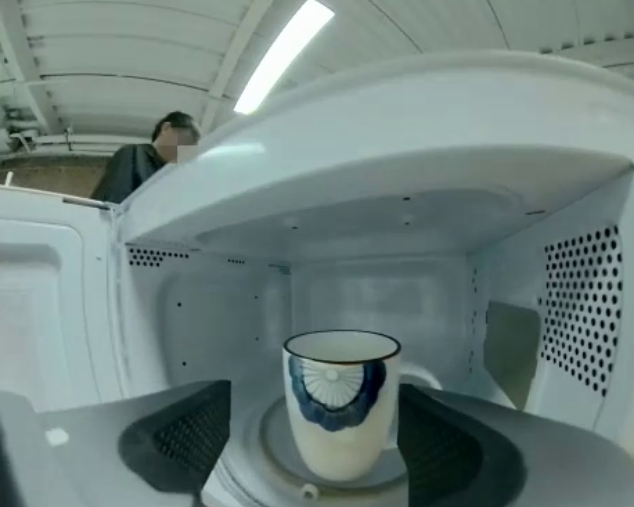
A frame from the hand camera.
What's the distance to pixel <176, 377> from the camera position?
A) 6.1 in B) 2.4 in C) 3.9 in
A

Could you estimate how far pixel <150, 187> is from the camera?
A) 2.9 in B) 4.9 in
B

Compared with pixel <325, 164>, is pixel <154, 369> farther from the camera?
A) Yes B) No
A

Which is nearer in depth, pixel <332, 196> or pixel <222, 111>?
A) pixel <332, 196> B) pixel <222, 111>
A

